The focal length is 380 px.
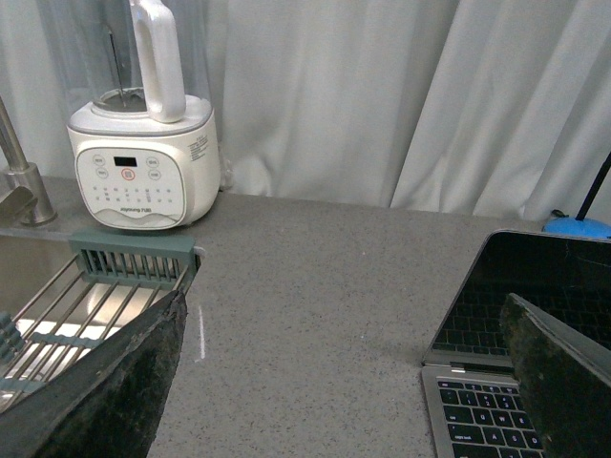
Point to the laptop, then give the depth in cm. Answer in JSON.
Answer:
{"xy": [488, 286], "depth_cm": 31.8}

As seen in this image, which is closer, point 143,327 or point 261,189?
point 143,327

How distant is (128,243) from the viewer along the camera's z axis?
0.582 metres

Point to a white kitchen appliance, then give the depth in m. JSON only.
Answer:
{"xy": [142, 157], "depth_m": 0.518}

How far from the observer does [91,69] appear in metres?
0.588

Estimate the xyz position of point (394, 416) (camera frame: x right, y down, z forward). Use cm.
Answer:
(8.9, 18.0, 37.5)

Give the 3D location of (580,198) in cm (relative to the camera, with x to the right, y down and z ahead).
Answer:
(50.8, -6.6, 69.6)

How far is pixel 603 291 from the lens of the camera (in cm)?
30.5

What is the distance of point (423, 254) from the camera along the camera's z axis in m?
0.606

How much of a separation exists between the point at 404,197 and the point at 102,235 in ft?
1.717

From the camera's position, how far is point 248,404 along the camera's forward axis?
1.235 feet

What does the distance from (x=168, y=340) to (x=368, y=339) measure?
39.7 centimetres

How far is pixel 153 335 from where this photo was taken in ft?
0.259

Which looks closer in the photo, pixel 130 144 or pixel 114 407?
pixel 114 407

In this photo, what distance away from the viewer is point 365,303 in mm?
504

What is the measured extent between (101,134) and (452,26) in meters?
0.516

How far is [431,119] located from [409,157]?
7.4cm

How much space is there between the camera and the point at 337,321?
476 millimetres

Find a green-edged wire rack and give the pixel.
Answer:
[95,286]

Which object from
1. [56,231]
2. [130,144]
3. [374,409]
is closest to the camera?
[374,409]
